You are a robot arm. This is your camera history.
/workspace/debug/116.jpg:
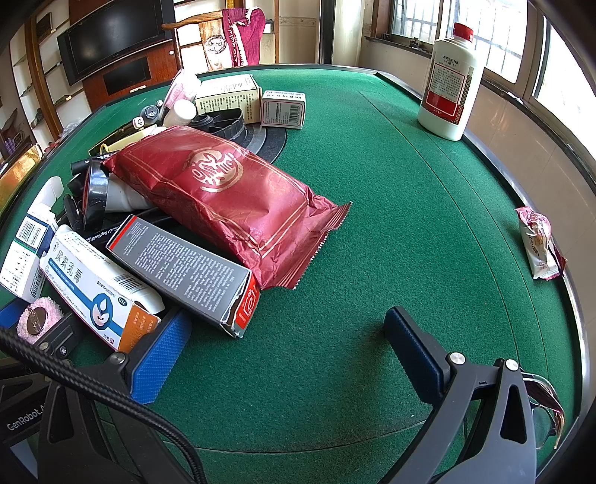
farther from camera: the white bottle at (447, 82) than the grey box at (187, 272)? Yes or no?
yes
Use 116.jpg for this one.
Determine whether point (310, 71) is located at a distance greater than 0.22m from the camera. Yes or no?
yes
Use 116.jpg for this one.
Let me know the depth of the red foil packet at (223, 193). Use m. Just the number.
0.122
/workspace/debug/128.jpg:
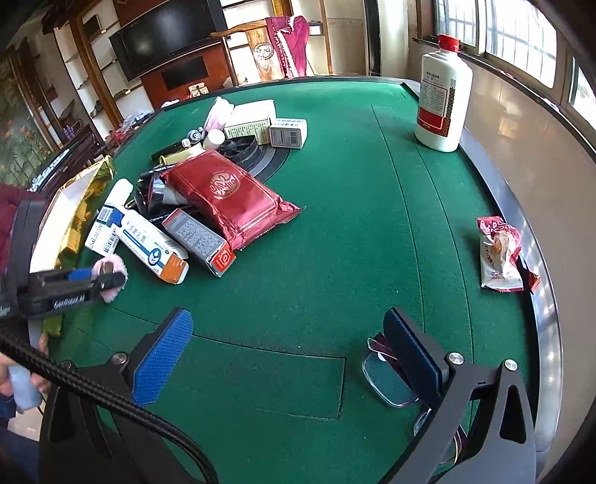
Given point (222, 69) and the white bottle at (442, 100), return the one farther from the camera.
point (222, 69)
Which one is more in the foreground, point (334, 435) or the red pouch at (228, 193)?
point (334, 435)
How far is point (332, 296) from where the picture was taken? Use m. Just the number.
0.182
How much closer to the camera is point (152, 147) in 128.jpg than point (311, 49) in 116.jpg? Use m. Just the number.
0.953
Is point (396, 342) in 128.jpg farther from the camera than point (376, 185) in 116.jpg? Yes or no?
no
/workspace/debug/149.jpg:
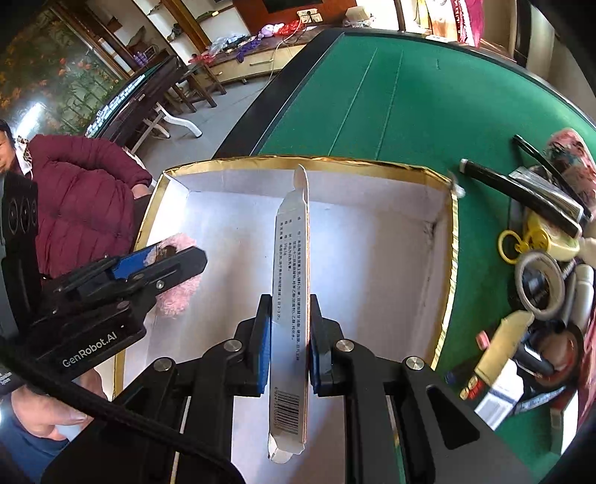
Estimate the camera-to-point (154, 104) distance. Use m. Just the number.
1.031
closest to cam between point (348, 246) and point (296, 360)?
point (296, 360)
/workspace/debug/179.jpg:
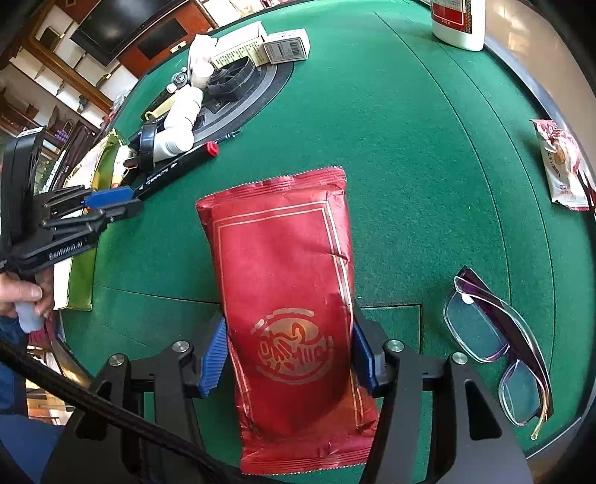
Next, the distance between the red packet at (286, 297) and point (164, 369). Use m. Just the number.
0.059
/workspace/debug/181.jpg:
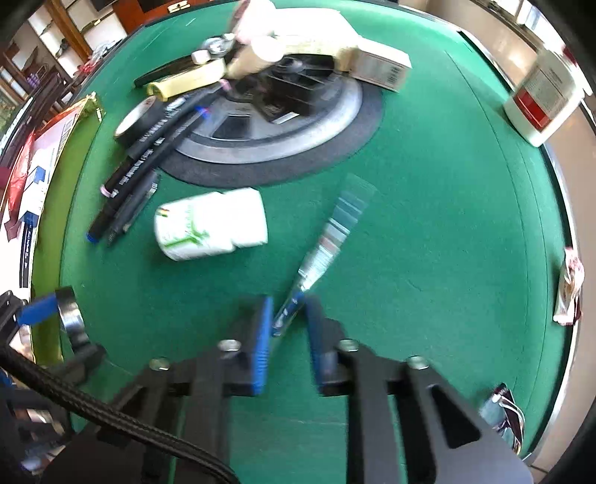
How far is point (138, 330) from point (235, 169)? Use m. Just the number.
0.135
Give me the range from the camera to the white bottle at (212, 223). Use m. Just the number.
0.112
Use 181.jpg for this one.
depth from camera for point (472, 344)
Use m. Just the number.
0.111
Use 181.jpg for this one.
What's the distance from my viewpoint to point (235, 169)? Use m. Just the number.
0.153
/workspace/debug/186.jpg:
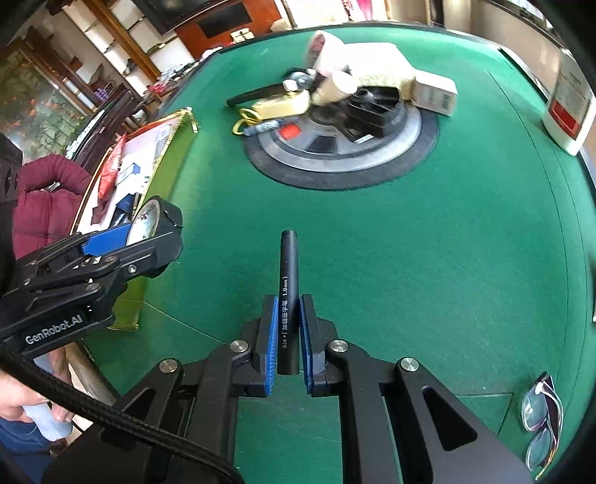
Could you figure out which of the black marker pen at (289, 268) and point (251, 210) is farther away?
point (251, 210)
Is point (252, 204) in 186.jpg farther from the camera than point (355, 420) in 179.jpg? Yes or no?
yes
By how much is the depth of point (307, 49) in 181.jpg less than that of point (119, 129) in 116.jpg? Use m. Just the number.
0.045
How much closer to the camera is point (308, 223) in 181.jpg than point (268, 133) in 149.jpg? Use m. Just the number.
0.109
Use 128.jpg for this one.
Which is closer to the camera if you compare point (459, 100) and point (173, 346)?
point (173, 346)
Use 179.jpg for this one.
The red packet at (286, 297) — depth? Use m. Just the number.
0.097
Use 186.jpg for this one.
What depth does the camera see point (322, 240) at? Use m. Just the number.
0.178
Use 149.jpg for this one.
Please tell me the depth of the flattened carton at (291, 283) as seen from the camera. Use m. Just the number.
0.104
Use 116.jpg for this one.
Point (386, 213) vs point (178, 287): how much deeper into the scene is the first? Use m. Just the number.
0.060
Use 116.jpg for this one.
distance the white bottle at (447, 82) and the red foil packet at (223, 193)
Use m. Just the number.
0.306
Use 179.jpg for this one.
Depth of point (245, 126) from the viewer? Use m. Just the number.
0.200
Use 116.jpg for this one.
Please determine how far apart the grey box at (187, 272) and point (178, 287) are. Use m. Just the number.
0.008
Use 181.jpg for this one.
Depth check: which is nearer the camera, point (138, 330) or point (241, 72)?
point (138, 330)
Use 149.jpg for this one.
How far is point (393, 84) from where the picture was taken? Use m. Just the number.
0.221
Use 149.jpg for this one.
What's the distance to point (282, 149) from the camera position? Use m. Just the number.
0.236
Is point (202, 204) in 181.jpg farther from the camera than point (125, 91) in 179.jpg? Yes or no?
no
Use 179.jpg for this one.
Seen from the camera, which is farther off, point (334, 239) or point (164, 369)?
point (334, 239)
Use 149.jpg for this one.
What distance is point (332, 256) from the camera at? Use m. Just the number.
0.157
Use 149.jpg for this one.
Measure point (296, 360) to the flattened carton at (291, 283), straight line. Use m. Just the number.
0.035
